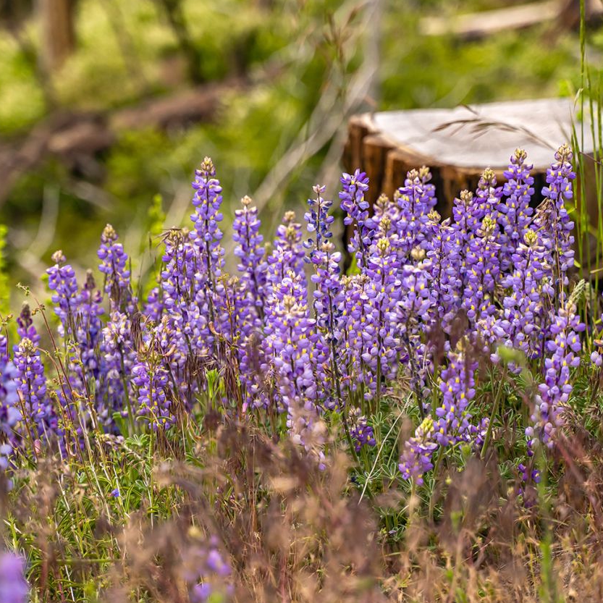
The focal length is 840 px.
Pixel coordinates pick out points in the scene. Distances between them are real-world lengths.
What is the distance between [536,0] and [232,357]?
9.48m

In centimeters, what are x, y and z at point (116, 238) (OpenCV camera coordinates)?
(-62, -21, 282)

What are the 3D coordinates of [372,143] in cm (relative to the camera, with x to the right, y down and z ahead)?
(31, -68, 362)

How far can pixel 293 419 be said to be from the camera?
218 centimetres

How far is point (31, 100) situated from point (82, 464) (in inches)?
325

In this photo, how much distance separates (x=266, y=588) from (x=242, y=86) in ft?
22.3

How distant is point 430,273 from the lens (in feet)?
8.00

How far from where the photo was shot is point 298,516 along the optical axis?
7.42ft

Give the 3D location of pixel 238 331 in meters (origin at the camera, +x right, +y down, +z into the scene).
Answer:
(-0.20, 0.09, 2.62)

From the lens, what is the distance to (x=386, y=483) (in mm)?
2295

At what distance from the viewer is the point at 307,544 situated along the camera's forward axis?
2176 mm

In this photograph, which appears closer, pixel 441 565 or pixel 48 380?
pixel 441 565

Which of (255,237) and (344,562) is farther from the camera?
(255,237)

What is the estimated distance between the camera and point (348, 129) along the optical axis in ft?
13.1

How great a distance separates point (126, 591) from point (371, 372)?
103 centimetres

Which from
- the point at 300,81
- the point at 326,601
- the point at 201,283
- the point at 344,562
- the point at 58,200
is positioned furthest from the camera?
the point at 58,200

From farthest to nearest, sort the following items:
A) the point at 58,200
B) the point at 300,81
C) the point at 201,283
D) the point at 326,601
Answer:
the point at 58,200 → the point at 300,81 → the point at 201,283 → the point at 326,601

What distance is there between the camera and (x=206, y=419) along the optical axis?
6.79 feet

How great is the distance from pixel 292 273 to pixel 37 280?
5.62 m

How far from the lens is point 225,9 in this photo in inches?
383

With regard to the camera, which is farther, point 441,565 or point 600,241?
point 600,241

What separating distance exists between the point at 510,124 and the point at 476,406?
5.08ft

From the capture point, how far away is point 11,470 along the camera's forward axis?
2.48 m
